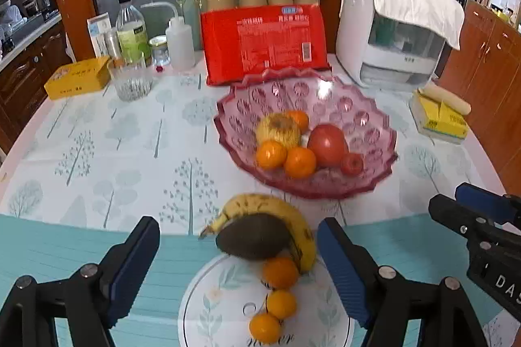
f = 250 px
1. To grasp the orange located at (301,160), what opening width is needed? Use millimetres. Reply in plain English.
I'd estimate 44 millimetres.
2. please estimate depth for the red package located at (244,41)
Use millimetres. Reply in plain English.
About 457 millimetres from the camera.
3. The yellow box located at (86,76) — depth? Use millimetres. Reply in plain English.
It's about 503 millimetres away.
